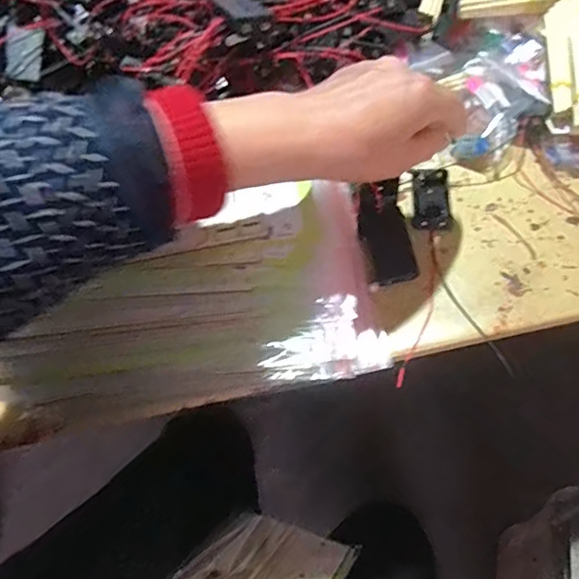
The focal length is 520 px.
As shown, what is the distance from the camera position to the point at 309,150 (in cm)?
29.0

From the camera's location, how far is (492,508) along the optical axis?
936 mm

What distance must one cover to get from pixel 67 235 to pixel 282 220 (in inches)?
5.74

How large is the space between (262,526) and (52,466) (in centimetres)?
69.9

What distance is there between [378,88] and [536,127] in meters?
0.21

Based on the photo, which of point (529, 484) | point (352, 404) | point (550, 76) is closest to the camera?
point (550, 76)

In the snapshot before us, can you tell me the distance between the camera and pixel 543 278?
387 mm

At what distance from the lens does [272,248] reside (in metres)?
0.35

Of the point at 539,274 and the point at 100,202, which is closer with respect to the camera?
the point at 100,202

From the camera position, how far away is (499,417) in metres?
1.01

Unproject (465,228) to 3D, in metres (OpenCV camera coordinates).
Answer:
(0.147, -0.050, 0.424)

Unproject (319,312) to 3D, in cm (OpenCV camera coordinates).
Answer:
(2.1, 1.6, 34.7)

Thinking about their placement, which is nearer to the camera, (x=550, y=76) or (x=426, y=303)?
(x=426, y=303)

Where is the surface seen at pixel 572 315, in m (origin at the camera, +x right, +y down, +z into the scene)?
(0.210, 0.019, 0.369)

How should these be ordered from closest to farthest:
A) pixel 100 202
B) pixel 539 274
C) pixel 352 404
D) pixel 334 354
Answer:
pixel 100 202 < pixel 334 354 < pixel 539 274 < pixel 352 404

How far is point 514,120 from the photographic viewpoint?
446 mm

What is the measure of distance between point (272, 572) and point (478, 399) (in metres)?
0.68

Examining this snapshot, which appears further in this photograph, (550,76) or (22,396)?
(550,76)

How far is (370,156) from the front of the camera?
0.31 m

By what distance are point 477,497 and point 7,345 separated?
34.73 inches

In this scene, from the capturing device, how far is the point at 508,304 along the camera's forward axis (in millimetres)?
380

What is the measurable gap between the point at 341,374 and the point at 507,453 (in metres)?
0.79

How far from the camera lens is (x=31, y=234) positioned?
0.25 m
